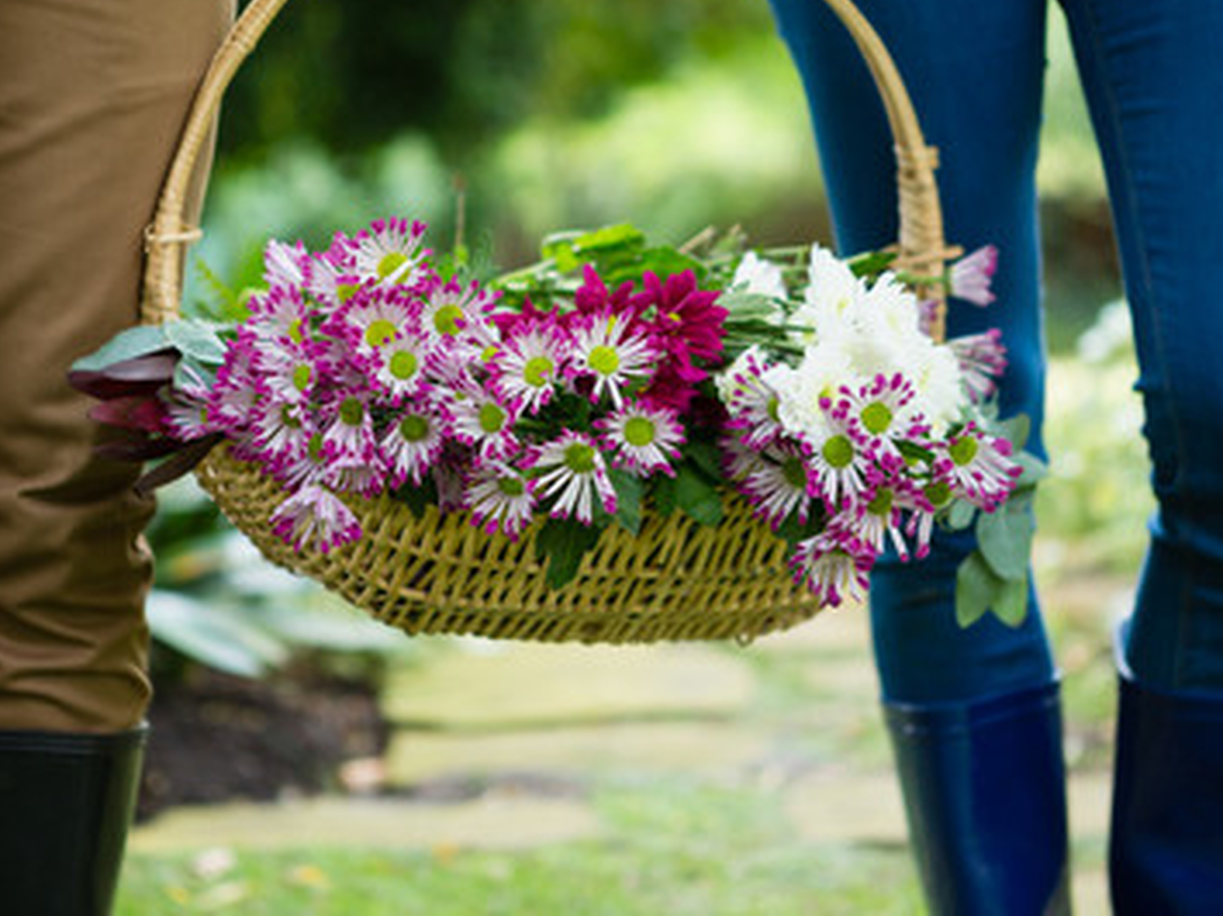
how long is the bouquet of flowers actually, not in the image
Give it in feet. 1.6 feet
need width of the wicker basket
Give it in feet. 1.4 feet
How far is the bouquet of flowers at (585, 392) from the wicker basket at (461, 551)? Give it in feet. 0.4 feet
